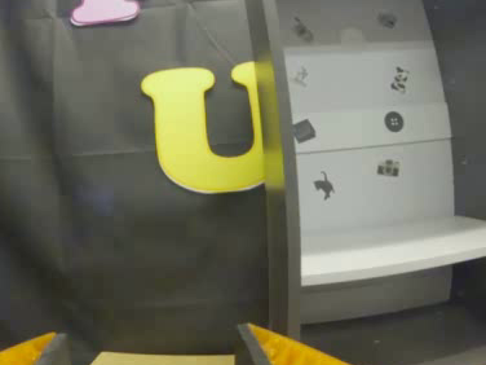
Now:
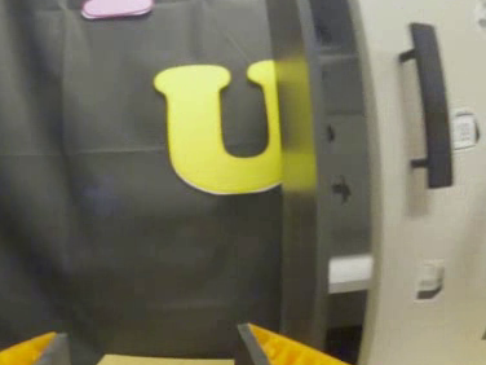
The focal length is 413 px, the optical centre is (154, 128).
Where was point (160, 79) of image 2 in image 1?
[147, 82]
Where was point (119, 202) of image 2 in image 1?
[110, 203]
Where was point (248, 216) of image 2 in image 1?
[235, 214]
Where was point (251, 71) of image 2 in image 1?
[235, 73]
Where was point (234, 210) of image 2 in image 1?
[221, 208]
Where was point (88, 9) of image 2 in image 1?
[76, 16]
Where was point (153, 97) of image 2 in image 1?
[140, 100]
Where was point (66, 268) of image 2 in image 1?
[61, 268]
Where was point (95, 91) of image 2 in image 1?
[84, 95]
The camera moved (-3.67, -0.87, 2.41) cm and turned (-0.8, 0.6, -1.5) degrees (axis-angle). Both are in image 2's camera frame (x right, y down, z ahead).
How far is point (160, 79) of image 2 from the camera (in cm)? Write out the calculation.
Match in image 1: (147, 82)
Lens distortion: too large to triangulate
Depth by eye ≈ 93.5 cm
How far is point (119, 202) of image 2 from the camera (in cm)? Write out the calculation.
Match in image 1: (110, 203)
Lens distortion: too large to triangulate
Depth by eye ≈ 89.0 cm
